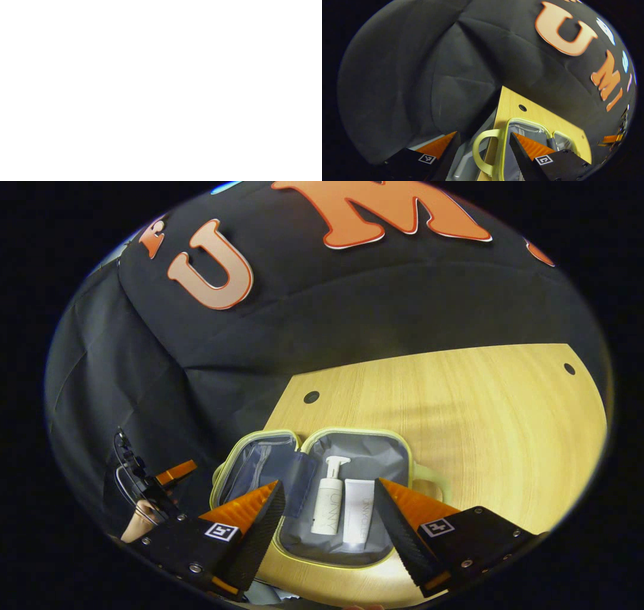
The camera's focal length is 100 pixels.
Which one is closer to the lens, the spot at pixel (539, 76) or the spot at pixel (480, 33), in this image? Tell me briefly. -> Going with the spot at pixel (480, 33).
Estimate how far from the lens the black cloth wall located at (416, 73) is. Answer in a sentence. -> The camera is 41.8 cm from the black cloth wall located at (416, 73).
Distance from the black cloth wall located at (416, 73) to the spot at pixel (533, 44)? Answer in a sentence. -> They're about 59.4 cm apart.
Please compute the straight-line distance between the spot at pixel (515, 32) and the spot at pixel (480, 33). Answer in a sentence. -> The distance is about 17.5 cm.
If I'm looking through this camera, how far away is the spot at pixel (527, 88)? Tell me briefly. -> 59.0 cm or so.
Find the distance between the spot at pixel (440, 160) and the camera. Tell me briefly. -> Roughly 6.5 cm from the viewpoint.
